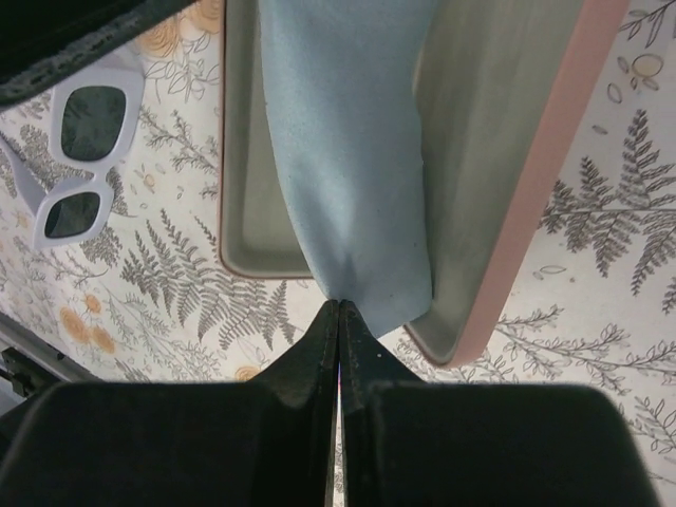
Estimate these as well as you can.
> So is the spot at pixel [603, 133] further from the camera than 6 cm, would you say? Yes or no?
yes
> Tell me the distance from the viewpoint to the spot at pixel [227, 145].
I'd estimate 15.6 cm.
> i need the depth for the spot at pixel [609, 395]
Roughly 18.0 cm.
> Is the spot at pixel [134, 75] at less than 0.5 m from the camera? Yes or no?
yes
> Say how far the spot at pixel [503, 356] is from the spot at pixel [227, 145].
Estimated: 15.5 cm.
